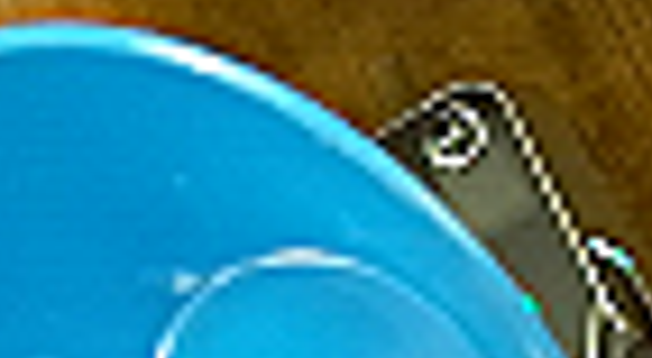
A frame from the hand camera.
Input: Checking: how far is point (528, 197) from my camera right now, in inches?
Output: About 25.9 inches
Input: Checking: how far is point (59, 160) from my camera right now, in inches?
Output: About 7.2 inches
Input: Checking: how far is point (647, 32) from my camera right now, in inches?
Output: About 35.9 inches
Input: Checking: how far is point (87, 114) from my camera right now, in inches?
Output: About 6.8 inches
Input: Checking: how far is point (4, 133) from my camera right now, in inches?
Output: About 7.0 inches
Input: Checking: how far is point (215, 261) from my camera right now, in inches?
Output: About 7.8 inches
Input: Quick check: how far is point (59, 160) from point (215, 261), in inches?
Output: About 1.5 inches
